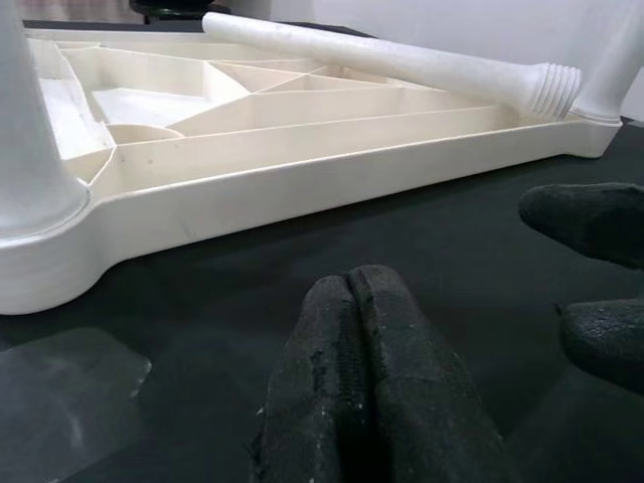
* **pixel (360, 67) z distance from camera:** 40.8 centimeters.
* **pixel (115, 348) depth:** 14.2 centimeters.
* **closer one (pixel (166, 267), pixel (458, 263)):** Pixel (166, 267).
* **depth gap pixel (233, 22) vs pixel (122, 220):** 27.5 centimeters.
